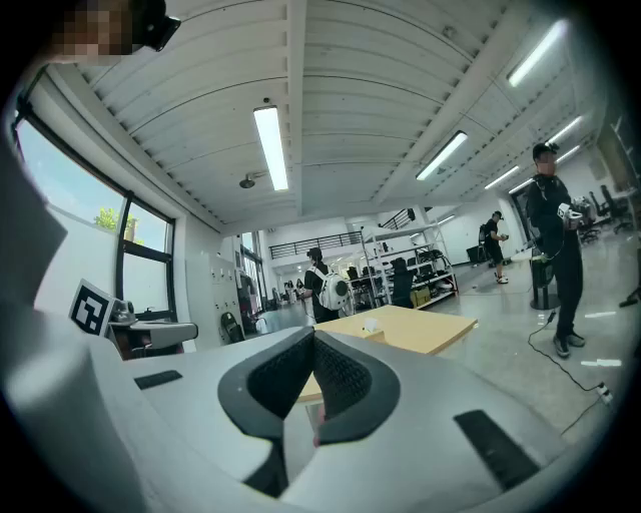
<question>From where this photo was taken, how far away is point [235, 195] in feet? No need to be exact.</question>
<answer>approx. 8 ft</answer>
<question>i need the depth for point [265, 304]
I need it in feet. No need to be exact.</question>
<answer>approx. 14 ft</answer>
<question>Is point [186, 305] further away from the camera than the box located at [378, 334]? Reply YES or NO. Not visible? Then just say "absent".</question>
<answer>YES</answer>
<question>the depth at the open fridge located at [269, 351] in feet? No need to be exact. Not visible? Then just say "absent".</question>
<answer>absent</answer>
